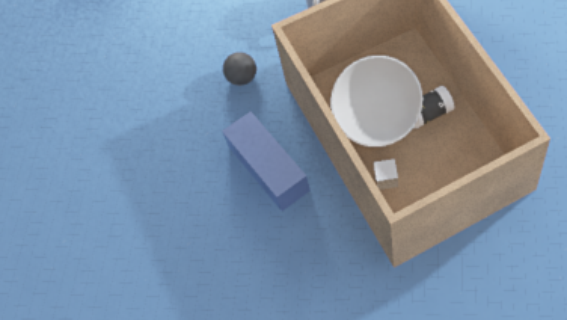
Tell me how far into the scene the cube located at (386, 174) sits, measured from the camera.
4.4 ft
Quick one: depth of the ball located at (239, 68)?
4.7 ft
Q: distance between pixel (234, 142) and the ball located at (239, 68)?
0.5 ft
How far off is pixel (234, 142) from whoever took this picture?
4.5 ft
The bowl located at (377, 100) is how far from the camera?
4.5 ft
